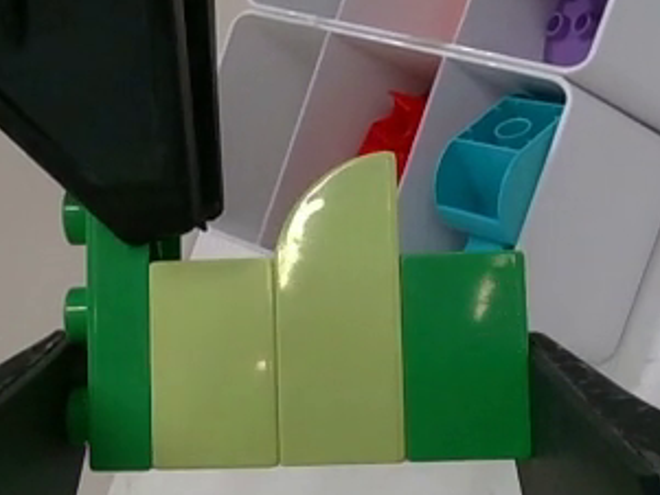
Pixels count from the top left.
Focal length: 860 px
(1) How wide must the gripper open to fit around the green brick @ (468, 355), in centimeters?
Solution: About 1.8 cm.
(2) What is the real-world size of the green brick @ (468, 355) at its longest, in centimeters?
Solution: About 3.0 cm.
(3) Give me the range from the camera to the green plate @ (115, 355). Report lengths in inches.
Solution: About 5.0 in.
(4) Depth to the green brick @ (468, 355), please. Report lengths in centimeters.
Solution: About 12.7 cm.
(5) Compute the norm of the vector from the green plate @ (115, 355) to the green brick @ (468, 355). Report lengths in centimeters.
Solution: About 5.2 cm.
